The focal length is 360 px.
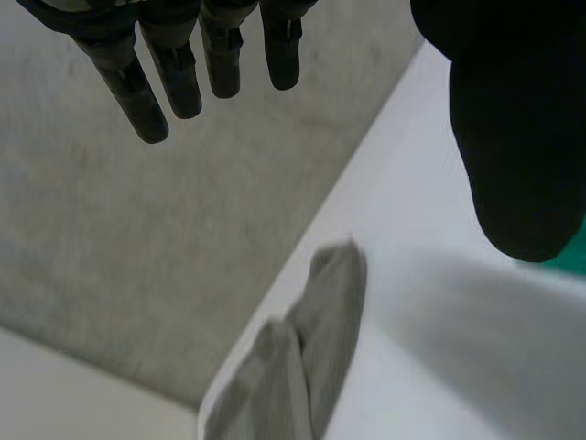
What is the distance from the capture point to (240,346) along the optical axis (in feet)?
2.20

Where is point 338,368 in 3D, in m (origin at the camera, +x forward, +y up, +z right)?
(0.340, -0.138, 0.042)

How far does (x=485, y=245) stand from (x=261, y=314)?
0.46 meters

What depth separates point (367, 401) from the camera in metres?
0.29

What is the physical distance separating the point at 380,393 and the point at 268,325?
0.675 feet

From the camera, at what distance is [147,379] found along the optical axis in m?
0.68

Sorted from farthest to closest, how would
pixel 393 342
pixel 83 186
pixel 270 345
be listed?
pixel 83 186
pixel 270 345
pixel 393 342

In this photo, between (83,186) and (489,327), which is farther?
(83,186)

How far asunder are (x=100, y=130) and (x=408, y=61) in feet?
1.94

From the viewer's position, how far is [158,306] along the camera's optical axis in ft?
2.18

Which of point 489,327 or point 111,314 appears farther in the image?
point 111,314

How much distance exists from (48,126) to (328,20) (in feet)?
1.72

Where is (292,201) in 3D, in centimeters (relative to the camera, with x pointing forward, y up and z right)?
(69.6, 4.2, -0.3)

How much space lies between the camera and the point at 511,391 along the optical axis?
0.671ft

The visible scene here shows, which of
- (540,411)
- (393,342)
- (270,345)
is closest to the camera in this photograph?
(540,411)

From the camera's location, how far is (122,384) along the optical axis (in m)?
0.65

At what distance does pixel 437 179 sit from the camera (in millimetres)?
390

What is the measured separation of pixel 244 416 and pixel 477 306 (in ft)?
0.82

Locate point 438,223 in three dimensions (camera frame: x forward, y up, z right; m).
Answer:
(0.347, 0.000, 0.139)

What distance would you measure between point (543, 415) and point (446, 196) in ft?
0.71

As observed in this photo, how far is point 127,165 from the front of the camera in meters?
0.62

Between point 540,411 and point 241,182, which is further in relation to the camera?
point 241,182

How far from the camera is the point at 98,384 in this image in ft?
2.01
